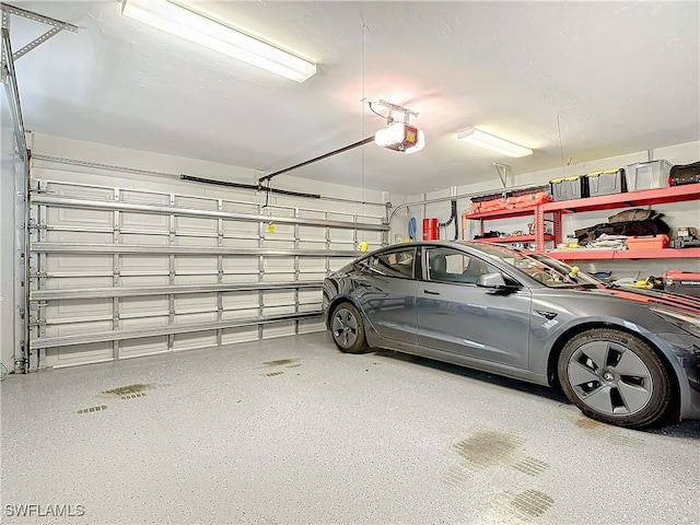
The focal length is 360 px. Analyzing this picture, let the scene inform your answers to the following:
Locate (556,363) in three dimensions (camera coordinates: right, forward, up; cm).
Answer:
(156, 273, -77)

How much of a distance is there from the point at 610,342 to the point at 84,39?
4.00 m

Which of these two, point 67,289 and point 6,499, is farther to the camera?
point 67,289

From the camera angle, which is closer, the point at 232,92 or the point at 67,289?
the point at 232,92

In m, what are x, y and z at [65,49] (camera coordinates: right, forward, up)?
(-1.93, 2.45, 1.44)

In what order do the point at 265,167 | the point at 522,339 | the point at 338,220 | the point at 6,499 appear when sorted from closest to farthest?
1. the point at 6,499
2. the point at 522,339
3. the point at 265,167
4. the point at 338,220

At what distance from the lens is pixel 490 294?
3.05 m

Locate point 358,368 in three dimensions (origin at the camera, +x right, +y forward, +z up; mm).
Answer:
(86, 3770, -1102)

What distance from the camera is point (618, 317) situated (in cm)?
239

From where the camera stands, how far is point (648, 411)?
224 cm

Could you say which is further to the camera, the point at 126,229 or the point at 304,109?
the point at 126,229

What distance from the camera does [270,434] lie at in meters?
2.24

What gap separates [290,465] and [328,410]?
30.1 inches

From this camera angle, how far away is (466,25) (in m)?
2.21

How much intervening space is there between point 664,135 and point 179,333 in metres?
6.20

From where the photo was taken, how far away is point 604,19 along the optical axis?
215 cm

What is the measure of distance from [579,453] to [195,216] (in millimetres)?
4737

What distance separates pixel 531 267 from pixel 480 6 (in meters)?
2.05

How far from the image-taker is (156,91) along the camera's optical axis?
3027 mm

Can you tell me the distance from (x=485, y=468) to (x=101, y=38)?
3.43m

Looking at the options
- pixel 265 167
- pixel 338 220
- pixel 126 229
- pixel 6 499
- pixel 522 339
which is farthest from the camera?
pixel 338 220

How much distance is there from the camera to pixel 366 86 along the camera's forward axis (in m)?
2.99

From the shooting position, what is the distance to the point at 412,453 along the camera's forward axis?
201cm
